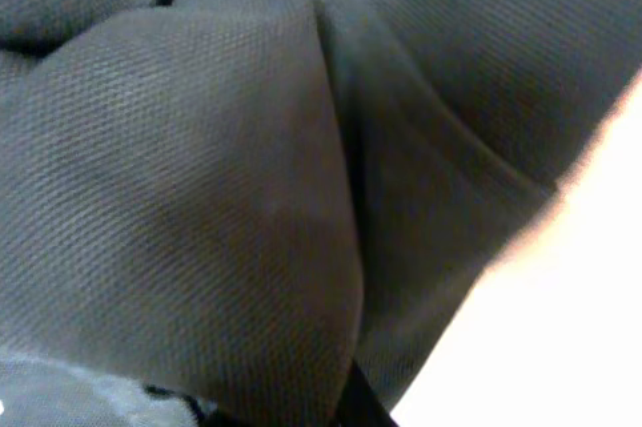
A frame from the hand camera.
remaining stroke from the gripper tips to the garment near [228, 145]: 14 mm.
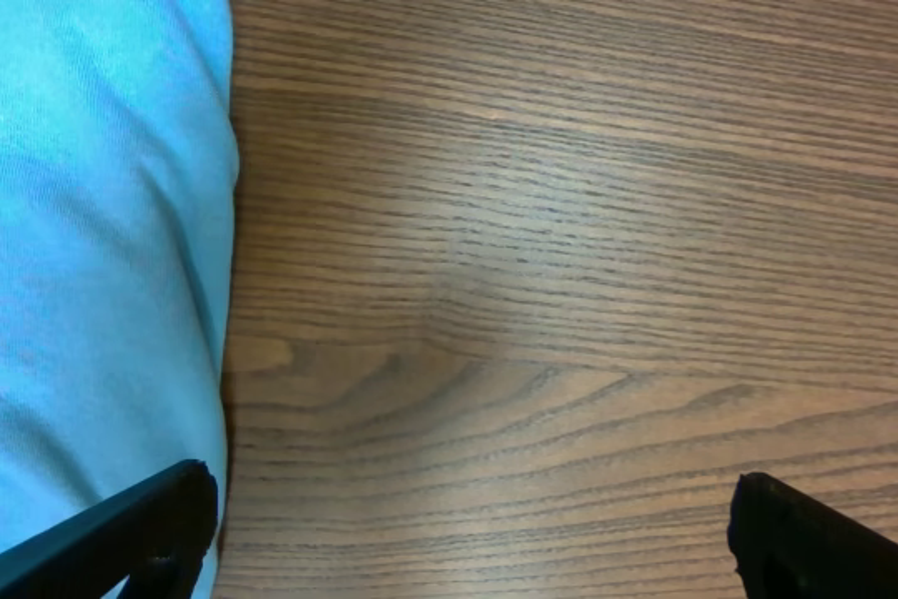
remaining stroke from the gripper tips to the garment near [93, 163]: 99 mm.
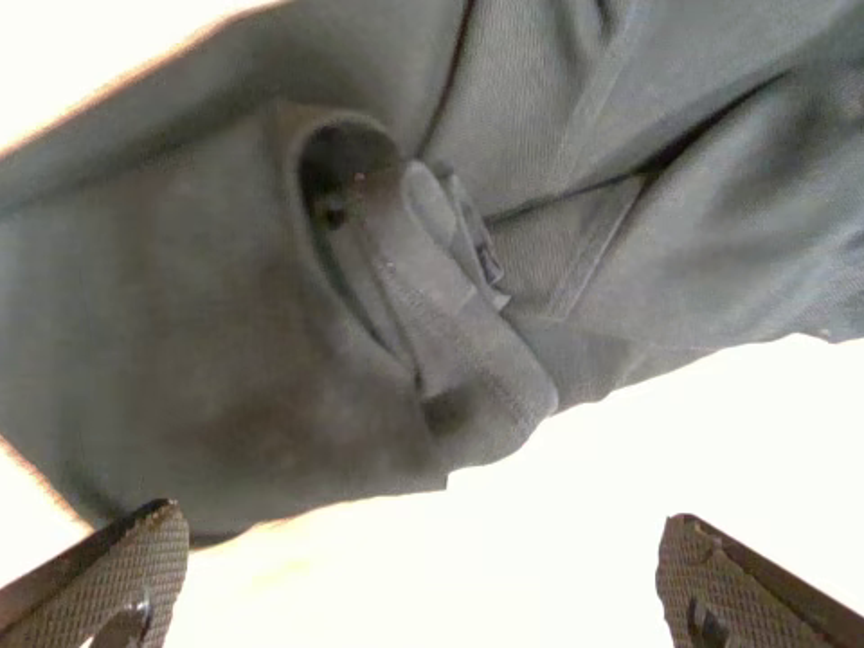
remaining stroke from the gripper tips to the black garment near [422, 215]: 101 mm.
